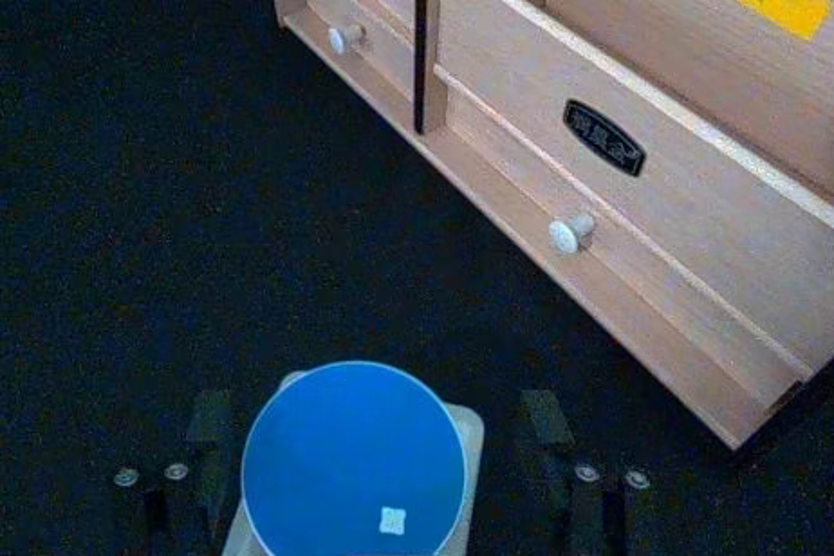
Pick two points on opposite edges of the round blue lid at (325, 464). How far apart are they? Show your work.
Real size ≈ 5.2 cm
Endpoints: (242, 472), (462, 452)
Size in the image = √((462 - 242)² + (472 - 452)²) = 221 px
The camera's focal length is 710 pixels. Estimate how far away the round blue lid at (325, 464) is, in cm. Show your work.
Depth = focal length · real size / size in the image = 710 · 5.2 / 221 = 16.7 cm
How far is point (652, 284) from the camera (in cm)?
23.3
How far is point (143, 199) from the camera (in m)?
0.296
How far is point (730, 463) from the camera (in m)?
0.214
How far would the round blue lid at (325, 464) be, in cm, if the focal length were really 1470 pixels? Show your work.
Depth = focal length · real size / size in the image = 1470 · 5.2 / 221 = 34.6 cm
